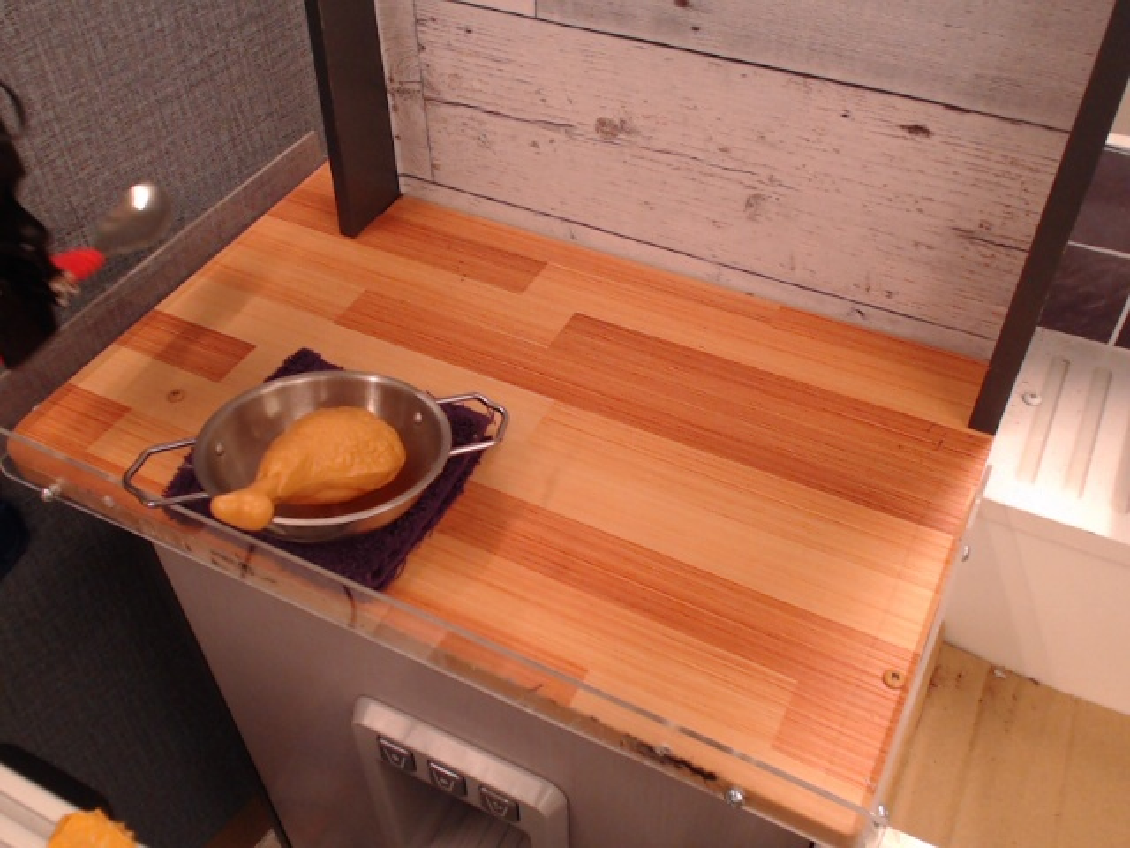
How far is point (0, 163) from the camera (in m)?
0.41
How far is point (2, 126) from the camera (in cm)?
40.2
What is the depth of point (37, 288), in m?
0.40
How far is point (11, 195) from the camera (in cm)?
40.2
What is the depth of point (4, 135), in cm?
40.3
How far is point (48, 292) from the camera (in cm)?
40.0
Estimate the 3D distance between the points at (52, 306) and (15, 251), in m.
0.03
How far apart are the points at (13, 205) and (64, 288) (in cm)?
3.5
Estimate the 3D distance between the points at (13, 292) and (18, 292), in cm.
0.3
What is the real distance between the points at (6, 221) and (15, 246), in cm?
1.4
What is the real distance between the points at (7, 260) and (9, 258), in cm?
0.1
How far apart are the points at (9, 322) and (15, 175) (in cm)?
5.6
